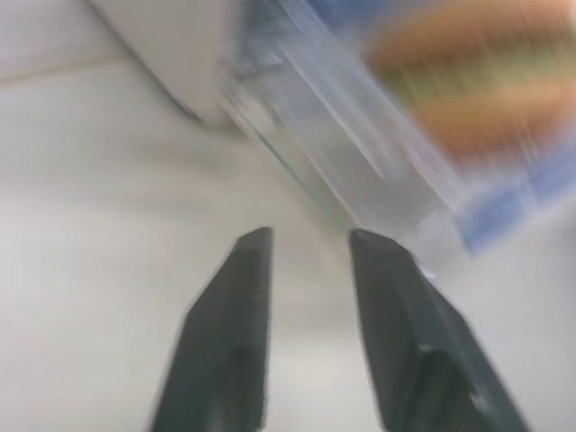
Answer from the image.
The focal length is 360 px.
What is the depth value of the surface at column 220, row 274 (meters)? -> 0.074 meters
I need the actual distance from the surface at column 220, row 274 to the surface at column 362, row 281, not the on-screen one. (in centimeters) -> 3.4 centimeters
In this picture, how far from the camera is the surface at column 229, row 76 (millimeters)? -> 180 millimeters
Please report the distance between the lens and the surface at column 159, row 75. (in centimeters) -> 21.7 centimeters
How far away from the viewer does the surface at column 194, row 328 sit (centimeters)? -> 6.4 centimeters
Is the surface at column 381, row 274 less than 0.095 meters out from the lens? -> yes
